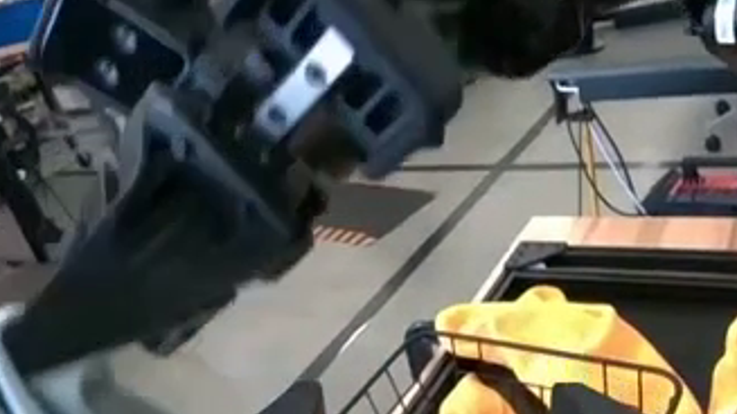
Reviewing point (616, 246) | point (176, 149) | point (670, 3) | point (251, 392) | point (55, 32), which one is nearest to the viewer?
point (176, 149)

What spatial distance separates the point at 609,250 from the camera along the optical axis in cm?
86.9

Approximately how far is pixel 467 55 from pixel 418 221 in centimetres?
295.8

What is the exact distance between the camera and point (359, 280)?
9.542 feet

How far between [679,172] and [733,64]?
1.701 m

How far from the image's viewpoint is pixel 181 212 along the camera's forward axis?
20.8 cm

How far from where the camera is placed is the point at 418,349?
793mm

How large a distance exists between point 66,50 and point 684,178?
6.662 ft

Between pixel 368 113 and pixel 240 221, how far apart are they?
0.051 m

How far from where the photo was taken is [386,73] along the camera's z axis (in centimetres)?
17.4

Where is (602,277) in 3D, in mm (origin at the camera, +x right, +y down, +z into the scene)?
(265, 81, 819)

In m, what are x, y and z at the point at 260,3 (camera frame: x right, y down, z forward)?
(-0.027, -0.050, 0.189)

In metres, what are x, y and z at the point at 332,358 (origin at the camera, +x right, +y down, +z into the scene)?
(-0.122, 0.518, 2.445)

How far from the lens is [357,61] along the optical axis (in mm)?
178

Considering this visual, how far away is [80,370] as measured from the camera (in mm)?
181

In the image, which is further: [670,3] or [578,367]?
[670,3]

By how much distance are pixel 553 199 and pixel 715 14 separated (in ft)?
8.974

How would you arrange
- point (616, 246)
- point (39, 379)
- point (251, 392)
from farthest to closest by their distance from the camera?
point (251, 392) → point (616, 246) → point (39, 379)

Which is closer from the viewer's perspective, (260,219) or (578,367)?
(260,219)

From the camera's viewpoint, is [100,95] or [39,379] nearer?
[39,379]

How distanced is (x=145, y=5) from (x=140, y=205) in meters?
0.069

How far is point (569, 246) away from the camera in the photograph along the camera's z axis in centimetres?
89.9

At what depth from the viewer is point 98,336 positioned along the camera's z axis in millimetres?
185
